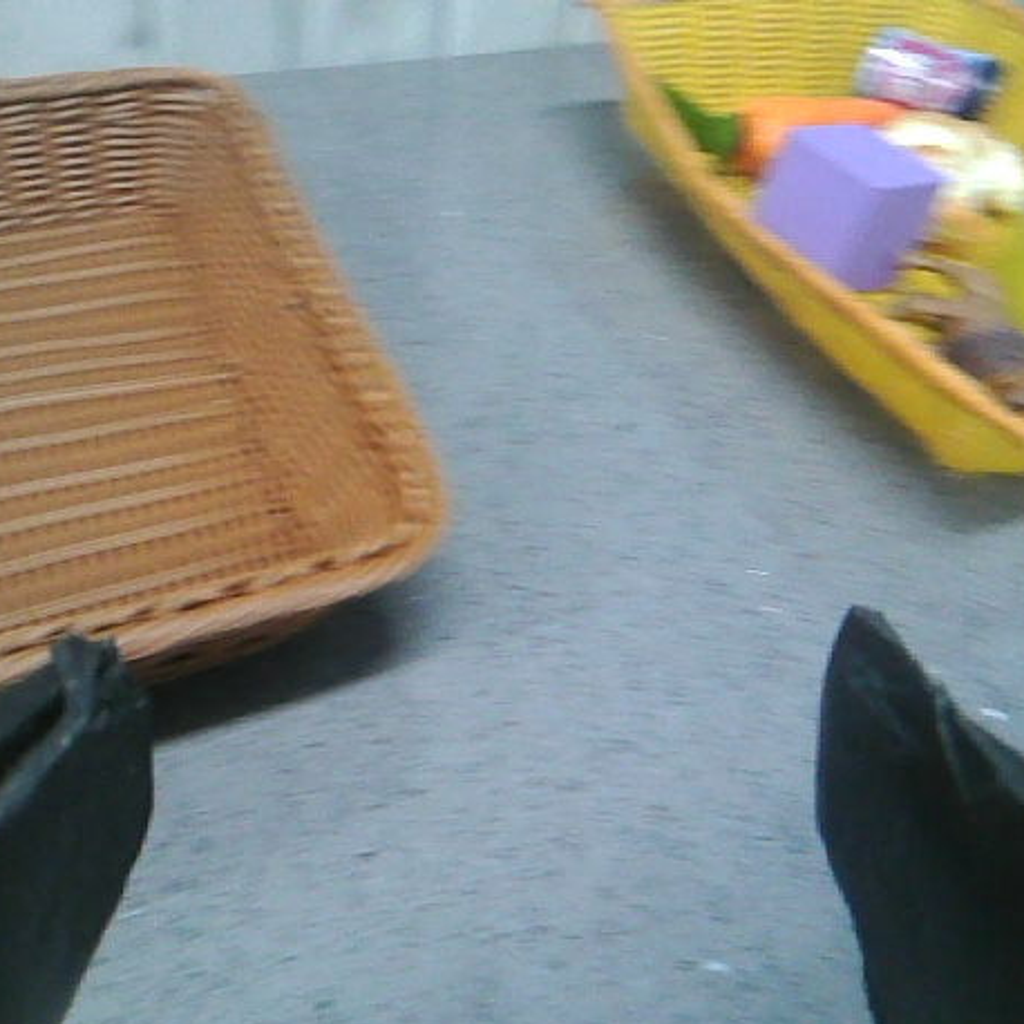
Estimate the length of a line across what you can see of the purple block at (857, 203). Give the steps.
Real span: about 7.9 cm
Edges: (781, 151), (915, 243)
Apparent span = sqrt((915 - 781)^2 + (243 - 151)^2) = 163 px
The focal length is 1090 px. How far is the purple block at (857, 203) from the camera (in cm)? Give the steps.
Depth = focal length * real span / apparent span = 1090 * 7.9 / 163 = 52.8 cm
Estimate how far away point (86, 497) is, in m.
0.387
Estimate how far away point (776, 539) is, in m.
0.422
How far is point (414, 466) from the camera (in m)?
0.336
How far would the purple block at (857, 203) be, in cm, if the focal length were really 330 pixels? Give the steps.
Depth = focal length * real span / apparent span = 330 * 7.9 / 163 = 16.0 cm
